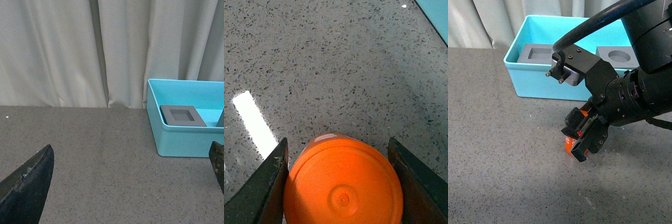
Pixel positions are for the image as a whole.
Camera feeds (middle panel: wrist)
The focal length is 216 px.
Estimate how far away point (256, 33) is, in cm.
17.9
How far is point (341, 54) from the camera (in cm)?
17.3
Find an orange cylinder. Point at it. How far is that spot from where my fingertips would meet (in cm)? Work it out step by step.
Where the fingertips would meet: at (332, 145), depth ≈ 10.0 cm
Orange cylinder: at (343, 186), depth ≈ 7.7 cm
Forward = object depth - fingertip depth = 7.7 - 10.0 = -2.3 cm
Right of the fingertips ≈ 0.2 cm
Down from the fingertips ≈ 1.0 cm
Distance = √(forward² + right² + down²) = √((-2.3)² + 0.2² + 1.0²) = 2.5 cm
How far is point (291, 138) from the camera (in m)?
0.164
